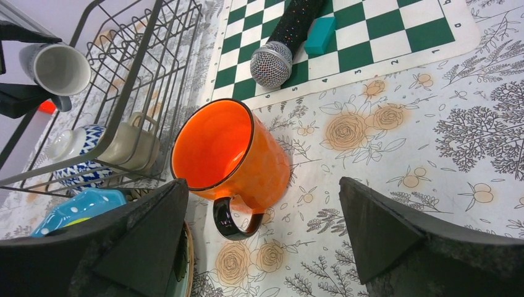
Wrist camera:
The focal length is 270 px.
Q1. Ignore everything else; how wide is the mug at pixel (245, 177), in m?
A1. 0.080 m

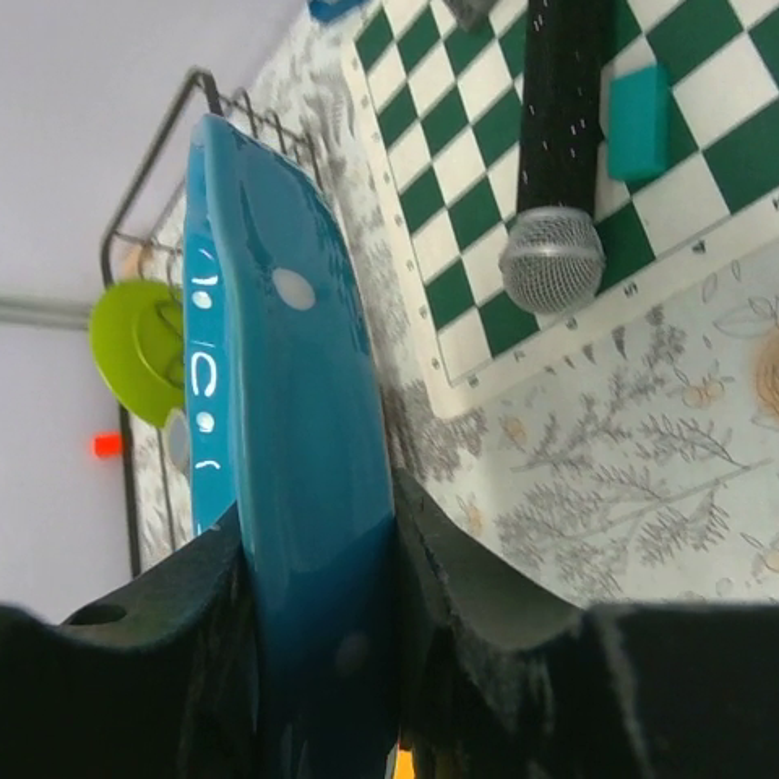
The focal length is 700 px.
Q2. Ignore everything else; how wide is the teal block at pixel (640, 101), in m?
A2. 0.026 m

